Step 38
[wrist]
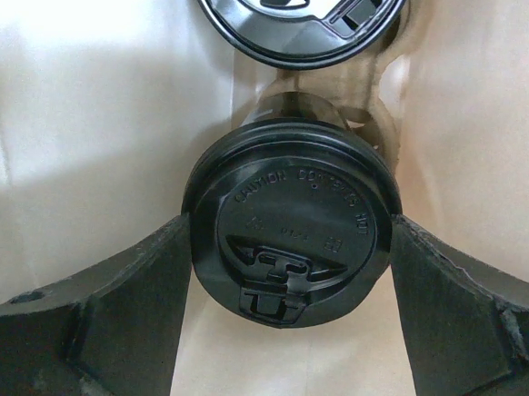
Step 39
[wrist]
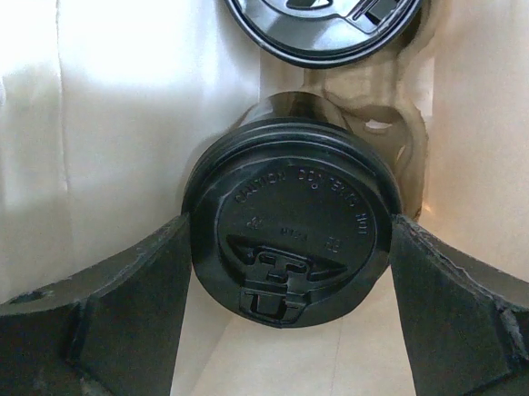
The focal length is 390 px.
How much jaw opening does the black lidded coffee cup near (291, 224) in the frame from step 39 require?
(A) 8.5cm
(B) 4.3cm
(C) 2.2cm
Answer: A
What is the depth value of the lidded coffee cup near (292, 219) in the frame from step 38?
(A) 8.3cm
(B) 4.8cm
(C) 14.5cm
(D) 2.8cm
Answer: C
